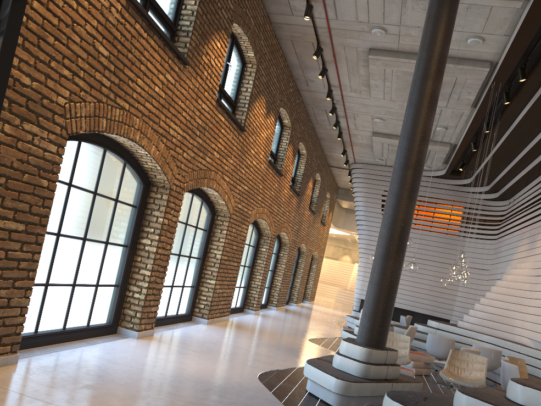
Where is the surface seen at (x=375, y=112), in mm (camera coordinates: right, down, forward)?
(2876, -2462, 13617)

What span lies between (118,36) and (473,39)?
6433 mm

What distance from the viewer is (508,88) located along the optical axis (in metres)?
10.4

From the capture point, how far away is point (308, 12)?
29.1ft

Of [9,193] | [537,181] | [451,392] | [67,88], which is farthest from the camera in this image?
[537,181]

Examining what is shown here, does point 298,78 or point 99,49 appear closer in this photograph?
point 99,49

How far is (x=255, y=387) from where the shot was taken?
17.9 feet

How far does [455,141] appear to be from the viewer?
14.5 metres

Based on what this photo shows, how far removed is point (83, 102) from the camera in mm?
4898

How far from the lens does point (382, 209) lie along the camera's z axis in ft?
62.1

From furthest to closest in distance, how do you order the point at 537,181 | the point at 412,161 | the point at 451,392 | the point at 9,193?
1. the point at 537,181
2. the point at 451,392
3. the point at 412,161
4. the point at 9,193

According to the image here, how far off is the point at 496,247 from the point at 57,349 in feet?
48.1

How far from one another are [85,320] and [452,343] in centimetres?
726

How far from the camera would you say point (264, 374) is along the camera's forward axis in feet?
20.4

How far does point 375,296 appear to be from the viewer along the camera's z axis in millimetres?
5944

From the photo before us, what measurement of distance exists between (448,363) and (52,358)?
18.8 feet

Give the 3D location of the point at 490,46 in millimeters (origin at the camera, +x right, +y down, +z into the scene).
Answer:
(3966, -2804, 9097)

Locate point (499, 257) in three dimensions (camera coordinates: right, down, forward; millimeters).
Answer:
(7293, 1734, 15345)

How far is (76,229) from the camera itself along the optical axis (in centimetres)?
564

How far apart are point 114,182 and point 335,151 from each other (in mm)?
13258

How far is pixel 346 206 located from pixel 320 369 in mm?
25891

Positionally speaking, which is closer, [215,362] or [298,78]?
[215,362]

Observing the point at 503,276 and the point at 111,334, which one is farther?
the point at 503,276
